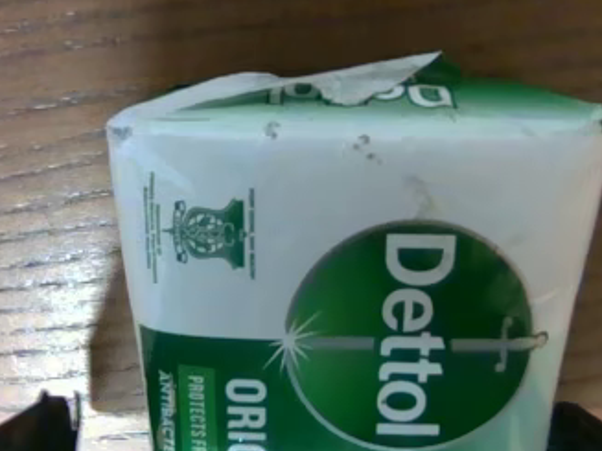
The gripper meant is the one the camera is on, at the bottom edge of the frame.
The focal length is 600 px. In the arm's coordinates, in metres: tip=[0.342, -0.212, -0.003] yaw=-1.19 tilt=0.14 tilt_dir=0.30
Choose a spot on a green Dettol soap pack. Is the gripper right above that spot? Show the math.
Green Dettol soap pack: pixel (359, 203)
Spot straight below the gripper: (306, 448)
Gap right in the picture ~ 0.006 m
Gap up in the picture ~ 0.046 m
Picture right, in the arm's axes = (cos(yaw), sin(yaw)) = (cos(-1.19), sin(-1.19)) = (0.372, -0.928)
Picture up, in the arm's axes = (-sin(yaw), cos(yaw)) = (0.928, 0.372)
Move = gap right * picture right + gap up * picture up = 0.006 * (0.372, -0.928) + 0.046 * (0.928, 0.372) = (0.045, 0.012) m
New position = tip + move = (0.342, -0.212) + (0.045, 0.012) = (0.387, -0.200) m
Length of the move = sqrt(0.045**2 + 0.012**2) = 0.047 m
Lined up (within 0.02 m)? 0.047 >= 0.02, so no
